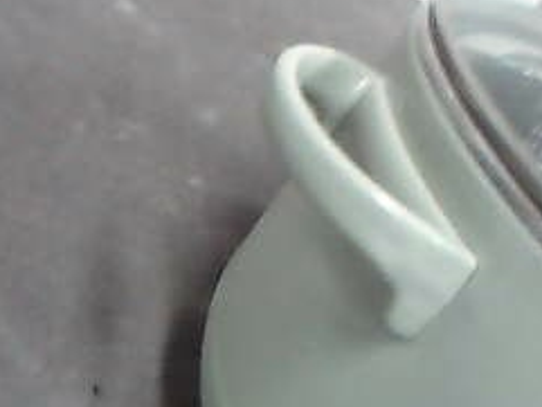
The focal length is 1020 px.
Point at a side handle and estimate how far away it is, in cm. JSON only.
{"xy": [399, 228], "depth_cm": 19.8}
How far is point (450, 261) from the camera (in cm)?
20.3
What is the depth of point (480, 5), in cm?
29.3
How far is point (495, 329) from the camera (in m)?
0.205
